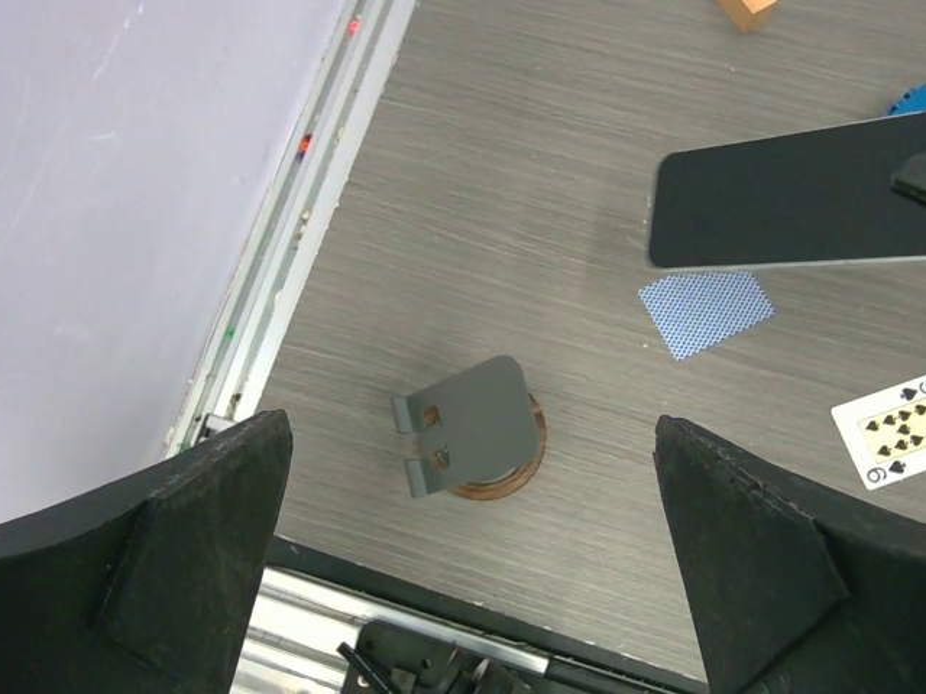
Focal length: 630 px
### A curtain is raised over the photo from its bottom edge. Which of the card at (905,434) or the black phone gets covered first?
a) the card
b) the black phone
a

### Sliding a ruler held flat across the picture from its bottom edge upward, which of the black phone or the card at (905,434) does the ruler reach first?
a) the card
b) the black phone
a

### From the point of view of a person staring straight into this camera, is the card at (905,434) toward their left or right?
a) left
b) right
a

